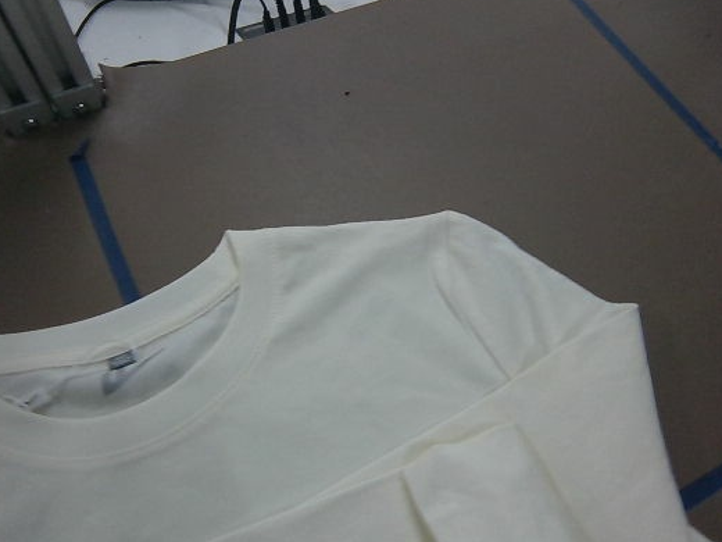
Question: What is the depth value of the surface at (265, 230)? I need it in centimeters.
Answer: 43.0 centimetres

Question: Along the viewing direction, how far away is the surface at (253, 349)? I need it in centimeters.
Answer: 39.6 centimetres

Question: How far does the surface at (363, 311) sit from the surface at (265, 230)? I need it in centimeters.
Answer: 8.8 centimetres

Question: How far into the scene is the surface at (363, 311), counting from the camera? I need it in centimeters.
Answer: 40.2 centimetres

Question: Work out how far the surface at (227, 221) is from the camera's viewpoint. I need it in centimeters.
Answer: 43.8 centimetres

Question: The surface at (703, 345) is how far from the camera? I need it in centimeters.
Answer: 37.2 centimetres

Question: Estimate the camera's range to the surface at (172, 256). I need it in centimeters.
Answer: 43.1 centimetres

